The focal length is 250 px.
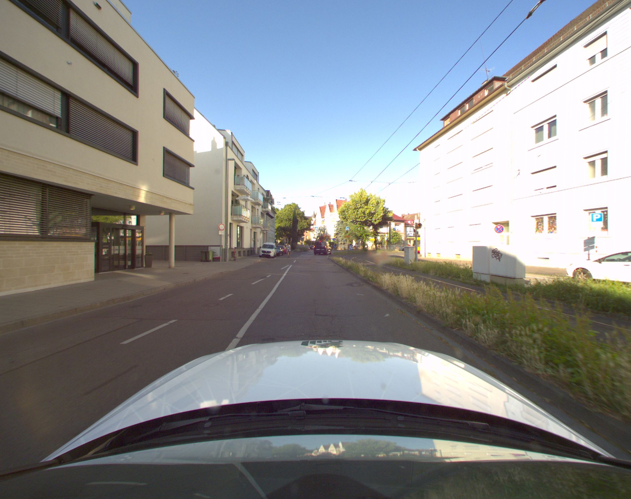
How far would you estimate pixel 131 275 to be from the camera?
12.3 meters

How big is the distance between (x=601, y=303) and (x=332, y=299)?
20.7ft

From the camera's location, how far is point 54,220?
859 cm

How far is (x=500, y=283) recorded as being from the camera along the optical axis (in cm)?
906

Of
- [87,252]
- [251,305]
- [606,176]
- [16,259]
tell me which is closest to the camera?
[251,305]

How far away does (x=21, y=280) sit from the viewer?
7.64 meters

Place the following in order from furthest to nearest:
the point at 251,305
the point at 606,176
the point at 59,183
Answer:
1. the point at 606,176
2. the point at 59,183
3. the point at 251,305

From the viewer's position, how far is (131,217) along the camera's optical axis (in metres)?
16.7

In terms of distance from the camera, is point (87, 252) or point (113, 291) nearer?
point (113, 291)

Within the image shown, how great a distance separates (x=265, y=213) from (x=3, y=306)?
122ft

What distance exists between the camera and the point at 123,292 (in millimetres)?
8392

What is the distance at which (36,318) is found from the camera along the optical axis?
18.1ft

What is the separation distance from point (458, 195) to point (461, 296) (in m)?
23.4

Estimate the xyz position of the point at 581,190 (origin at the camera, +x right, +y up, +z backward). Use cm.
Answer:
(1506, 330, -1412)

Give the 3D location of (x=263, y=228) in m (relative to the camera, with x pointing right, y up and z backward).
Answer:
(-7.80, 3.20, -38.75)

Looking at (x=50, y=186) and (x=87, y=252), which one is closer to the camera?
(x=50, y=186)

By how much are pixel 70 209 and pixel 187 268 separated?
23.1 ft

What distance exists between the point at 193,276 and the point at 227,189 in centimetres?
1147

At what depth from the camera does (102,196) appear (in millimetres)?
10162

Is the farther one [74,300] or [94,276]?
[94,276]

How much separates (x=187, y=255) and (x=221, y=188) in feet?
22.2

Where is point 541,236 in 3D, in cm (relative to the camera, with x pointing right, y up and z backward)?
(1496, 88, -1664)

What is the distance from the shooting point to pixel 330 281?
436 inches
